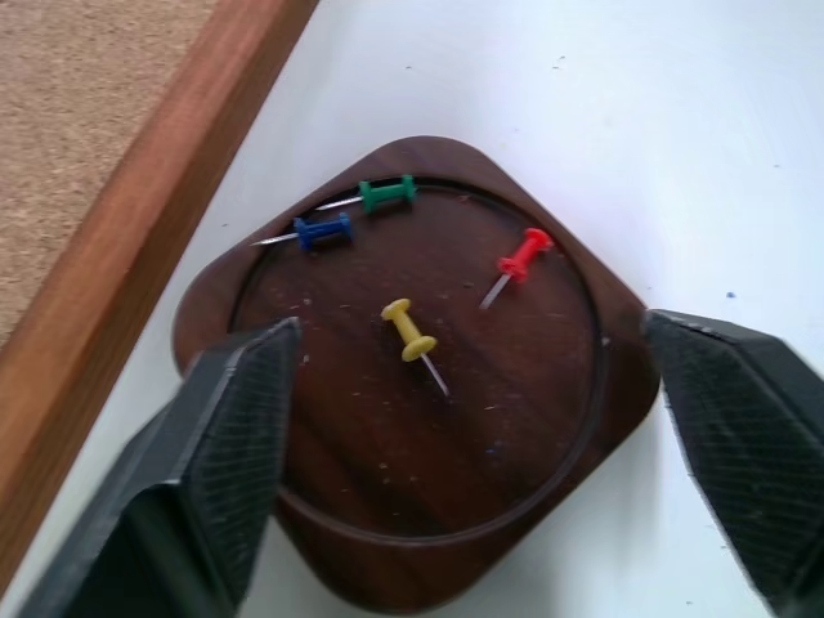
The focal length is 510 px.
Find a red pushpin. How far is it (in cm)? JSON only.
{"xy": [513, 267], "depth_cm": 12.0}
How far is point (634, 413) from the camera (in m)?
0.109
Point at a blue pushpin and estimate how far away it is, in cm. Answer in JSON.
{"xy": [307, 232], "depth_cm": 12.1}
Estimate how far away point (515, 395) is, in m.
0.112
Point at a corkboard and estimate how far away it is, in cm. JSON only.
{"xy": [90, 65], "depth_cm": 15.1}
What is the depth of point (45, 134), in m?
0.140
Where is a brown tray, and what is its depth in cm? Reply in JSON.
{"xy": [413, 486], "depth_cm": 10.6}
